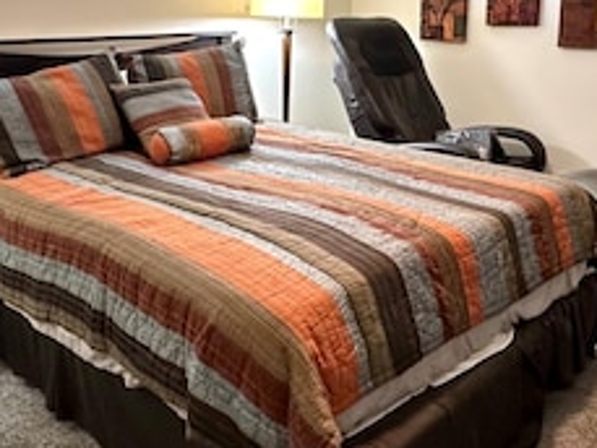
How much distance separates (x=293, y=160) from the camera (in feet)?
8.99

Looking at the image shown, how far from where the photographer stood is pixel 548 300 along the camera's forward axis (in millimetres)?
2330

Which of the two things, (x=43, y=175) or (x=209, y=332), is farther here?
(x=43, y=175)

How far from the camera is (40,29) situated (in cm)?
319

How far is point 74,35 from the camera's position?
3.31 metres

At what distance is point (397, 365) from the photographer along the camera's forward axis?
1714 mm

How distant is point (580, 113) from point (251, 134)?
72.5 inches

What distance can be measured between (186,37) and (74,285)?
6.46ft

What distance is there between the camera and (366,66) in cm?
368

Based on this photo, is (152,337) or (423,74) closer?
(152,337)

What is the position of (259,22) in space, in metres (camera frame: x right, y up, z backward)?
(-0.22, 1.15, -4.11)

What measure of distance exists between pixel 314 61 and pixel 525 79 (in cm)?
131

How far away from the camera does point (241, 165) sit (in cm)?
269

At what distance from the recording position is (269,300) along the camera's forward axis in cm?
159

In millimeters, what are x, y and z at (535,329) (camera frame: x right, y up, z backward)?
(727, -320, -2221)

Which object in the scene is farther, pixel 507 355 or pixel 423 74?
pixel 423 74

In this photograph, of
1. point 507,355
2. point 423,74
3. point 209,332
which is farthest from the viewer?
point 423,74

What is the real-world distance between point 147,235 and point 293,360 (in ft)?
2.13

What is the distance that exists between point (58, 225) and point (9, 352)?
2.28ft

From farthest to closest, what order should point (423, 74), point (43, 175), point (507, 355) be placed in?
point (423, 74), point (43, 175), point (507, 355)

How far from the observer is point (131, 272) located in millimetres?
1873

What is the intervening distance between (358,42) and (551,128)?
1.13 metres

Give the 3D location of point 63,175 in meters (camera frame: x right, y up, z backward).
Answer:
(-0.83, 0.17, -2.59)
